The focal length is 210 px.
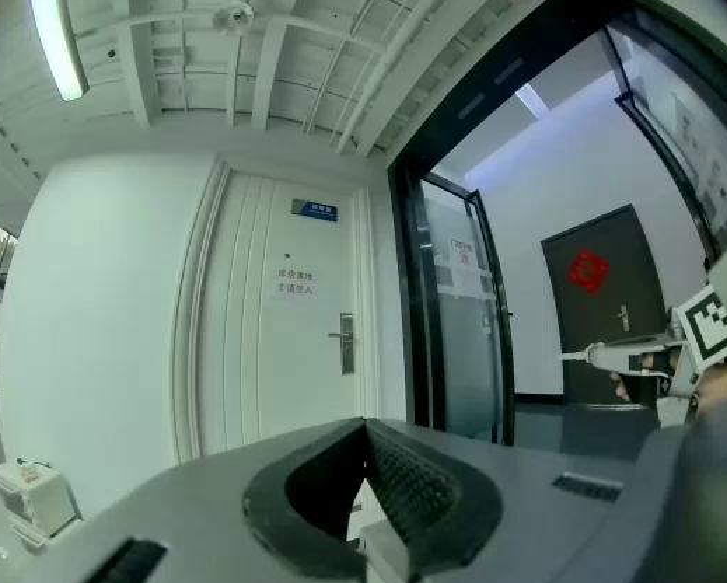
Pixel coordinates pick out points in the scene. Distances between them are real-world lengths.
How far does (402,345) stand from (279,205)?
116.1cm

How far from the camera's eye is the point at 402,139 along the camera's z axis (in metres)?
1.599

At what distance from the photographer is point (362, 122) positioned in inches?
61.60

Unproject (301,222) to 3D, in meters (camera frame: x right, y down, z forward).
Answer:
(-0.379, -0.433, 1.260)

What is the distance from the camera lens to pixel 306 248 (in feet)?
3.995

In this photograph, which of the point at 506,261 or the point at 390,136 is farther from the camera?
the point at 506,261

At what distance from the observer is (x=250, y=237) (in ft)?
3.573

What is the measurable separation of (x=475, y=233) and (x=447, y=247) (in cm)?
49.8

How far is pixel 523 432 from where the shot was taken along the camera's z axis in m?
2.516

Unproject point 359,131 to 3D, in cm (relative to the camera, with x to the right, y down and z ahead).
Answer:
(-3.6, -140.9, 163.0)

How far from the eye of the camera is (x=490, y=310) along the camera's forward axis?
4.891ft

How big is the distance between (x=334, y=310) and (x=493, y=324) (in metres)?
1.213

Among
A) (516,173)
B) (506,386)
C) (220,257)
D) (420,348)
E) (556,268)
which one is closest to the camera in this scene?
(220,257)

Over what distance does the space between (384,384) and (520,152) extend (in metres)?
4.913

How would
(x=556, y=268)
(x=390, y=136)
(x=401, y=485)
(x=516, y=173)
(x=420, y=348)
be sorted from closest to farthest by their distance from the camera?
(x=401, y=485) < (x=420, y=348) < (x=390, y=136) < (x=556, y=268) < (x=516, y=173)

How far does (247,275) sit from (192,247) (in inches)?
12.55

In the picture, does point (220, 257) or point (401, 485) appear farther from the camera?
point (220, 257)

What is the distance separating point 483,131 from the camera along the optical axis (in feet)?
10.774

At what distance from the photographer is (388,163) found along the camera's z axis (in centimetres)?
177.5

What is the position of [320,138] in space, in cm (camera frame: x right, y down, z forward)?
(-35.4, -127.7, 154.4)

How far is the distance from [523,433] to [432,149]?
4143 millimetres

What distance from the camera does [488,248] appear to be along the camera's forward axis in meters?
1.691
